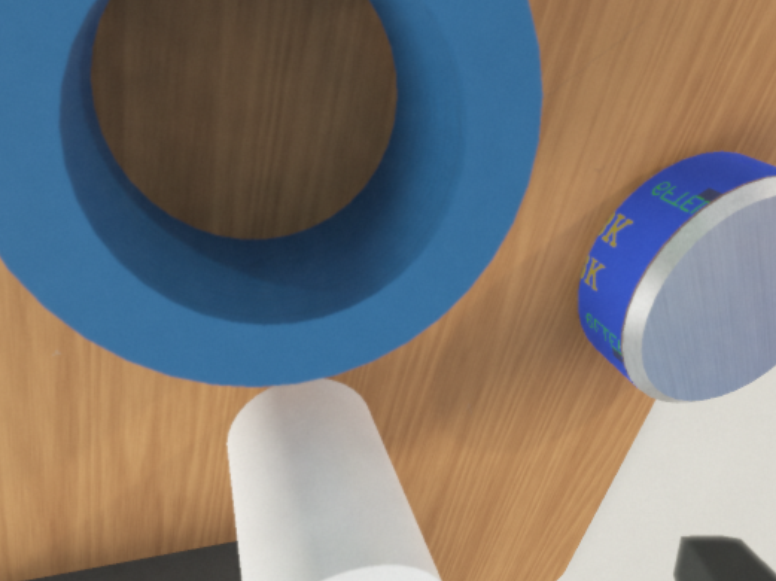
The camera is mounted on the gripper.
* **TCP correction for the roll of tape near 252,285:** left: 0.026 meters, up: 0.015 meters
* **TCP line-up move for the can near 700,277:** right: 0.103 meters, up: 0.005 meters
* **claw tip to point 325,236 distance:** 0.101 meters
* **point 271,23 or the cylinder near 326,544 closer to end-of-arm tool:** the cylinder near 326,544
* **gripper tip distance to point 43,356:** 0.127 meters
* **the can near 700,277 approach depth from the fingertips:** 0.110 meters
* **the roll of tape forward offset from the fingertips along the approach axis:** 0.074 meters
